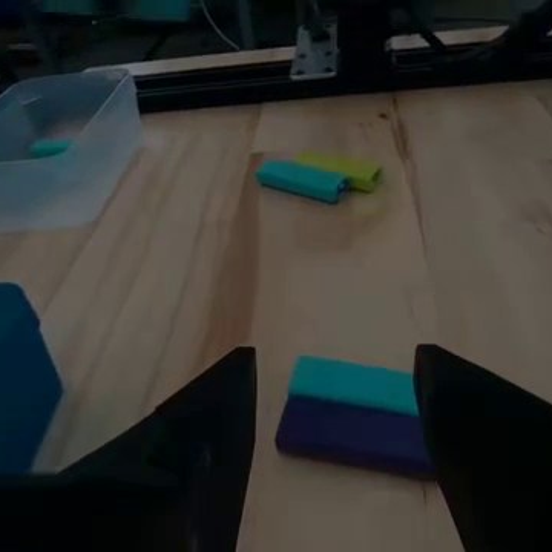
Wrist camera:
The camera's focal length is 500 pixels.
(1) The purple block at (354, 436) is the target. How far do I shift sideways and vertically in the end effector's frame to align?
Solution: 1.8 cm right, 8.8 cm down
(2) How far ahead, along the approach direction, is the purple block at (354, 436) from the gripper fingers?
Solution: 9.1 cm
